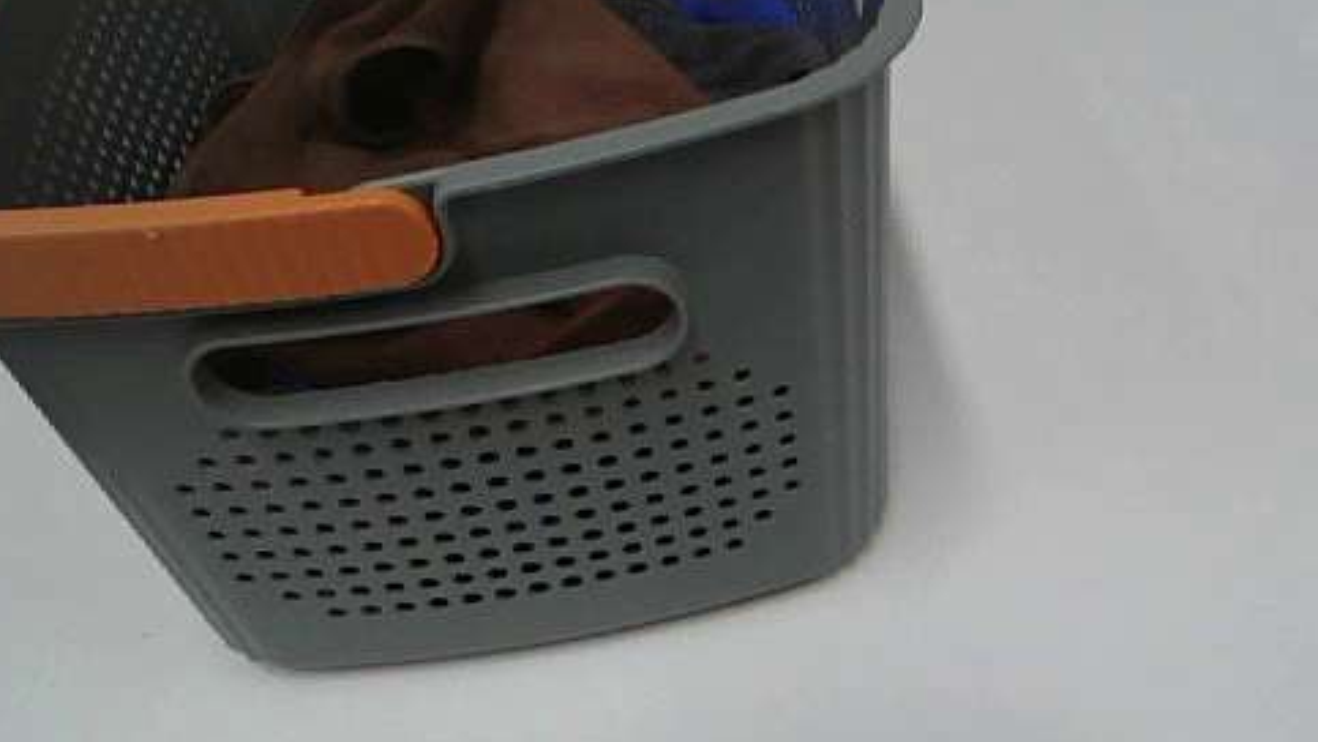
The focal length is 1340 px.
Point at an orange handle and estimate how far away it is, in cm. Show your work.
Pixel: (170, 244)
Edge pixels: (178, 201), (185, 313)
Span in pixels = sqrt((185 - 178)**2 + (313 - 201)**2) = 112 px
Real span ~ 2.5 cm
Distance = focal length * real span / span in pixels = 1340 * 2.5 / 112 = 29.9 cm
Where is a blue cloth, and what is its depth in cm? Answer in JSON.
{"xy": [702, 6], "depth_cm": 58.5}
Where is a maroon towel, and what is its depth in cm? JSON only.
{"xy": [454, 58], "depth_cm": 44.0}
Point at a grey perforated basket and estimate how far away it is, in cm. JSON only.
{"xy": [525, 481], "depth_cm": 37.7}
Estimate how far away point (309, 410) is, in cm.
34.3
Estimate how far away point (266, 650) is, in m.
0.436
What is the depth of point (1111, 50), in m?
0.650
